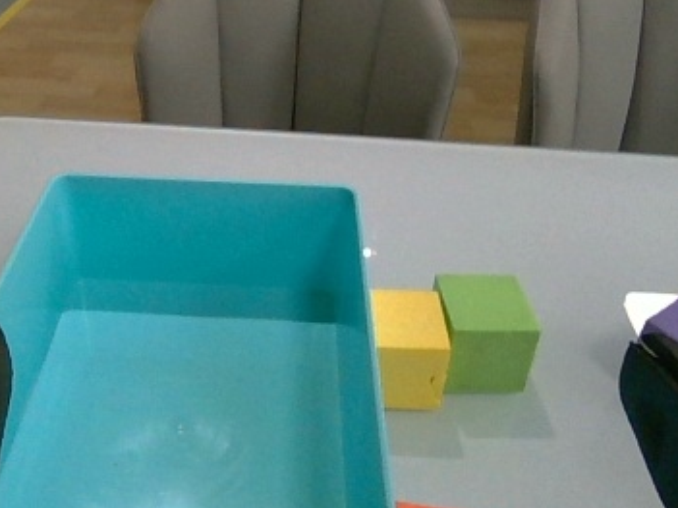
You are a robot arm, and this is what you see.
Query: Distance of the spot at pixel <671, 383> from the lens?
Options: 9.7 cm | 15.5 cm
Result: 9.7 cm
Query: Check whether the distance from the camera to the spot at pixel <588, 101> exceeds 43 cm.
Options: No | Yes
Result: Yes
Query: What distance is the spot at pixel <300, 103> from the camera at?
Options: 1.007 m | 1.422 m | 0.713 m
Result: 1.007 m
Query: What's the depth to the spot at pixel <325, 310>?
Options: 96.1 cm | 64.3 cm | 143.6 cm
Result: 64.3 cm
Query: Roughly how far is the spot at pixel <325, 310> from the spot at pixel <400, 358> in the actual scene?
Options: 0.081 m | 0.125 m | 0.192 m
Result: 0.125 m
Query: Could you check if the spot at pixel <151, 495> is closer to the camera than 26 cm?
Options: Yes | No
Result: No
